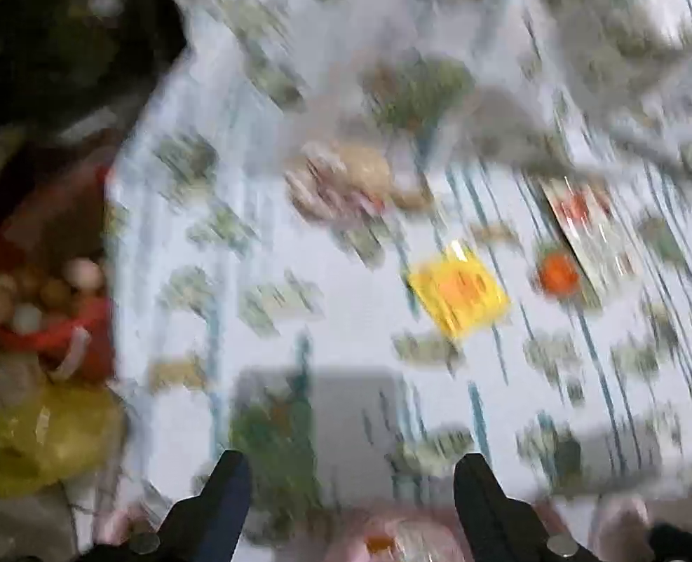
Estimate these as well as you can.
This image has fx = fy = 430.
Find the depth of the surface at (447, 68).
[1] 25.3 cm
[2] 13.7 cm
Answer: 1
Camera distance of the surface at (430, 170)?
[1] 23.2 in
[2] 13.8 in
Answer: 2
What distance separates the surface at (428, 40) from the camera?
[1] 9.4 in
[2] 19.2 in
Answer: 1
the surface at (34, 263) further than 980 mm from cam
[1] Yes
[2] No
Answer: 2
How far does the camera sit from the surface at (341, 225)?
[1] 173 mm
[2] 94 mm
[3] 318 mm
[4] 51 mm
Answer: 3
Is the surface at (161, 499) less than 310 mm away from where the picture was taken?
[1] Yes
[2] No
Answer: 1
